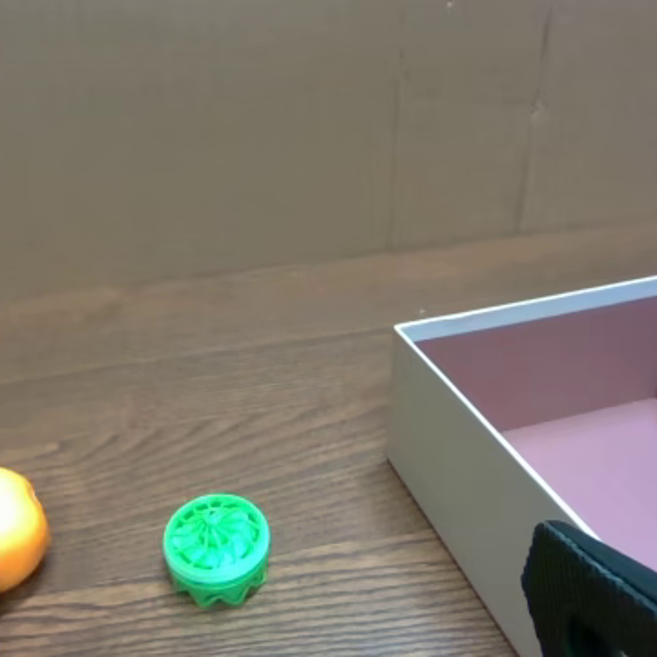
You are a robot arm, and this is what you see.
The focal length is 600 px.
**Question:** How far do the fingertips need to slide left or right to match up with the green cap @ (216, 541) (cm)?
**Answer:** Left 1.2 cm.

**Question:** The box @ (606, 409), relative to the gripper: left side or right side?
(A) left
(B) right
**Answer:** B

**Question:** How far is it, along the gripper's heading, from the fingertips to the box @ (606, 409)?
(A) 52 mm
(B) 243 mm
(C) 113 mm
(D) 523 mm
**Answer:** B

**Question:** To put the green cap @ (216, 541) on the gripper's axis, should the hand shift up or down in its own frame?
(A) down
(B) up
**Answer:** A

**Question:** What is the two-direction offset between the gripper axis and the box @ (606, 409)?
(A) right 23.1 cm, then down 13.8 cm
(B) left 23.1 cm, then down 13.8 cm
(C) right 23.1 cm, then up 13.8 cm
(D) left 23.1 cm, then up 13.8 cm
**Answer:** A

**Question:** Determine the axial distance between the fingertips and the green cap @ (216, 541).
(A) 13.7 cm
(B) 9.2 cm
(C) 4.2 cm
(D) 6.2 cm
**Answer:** A

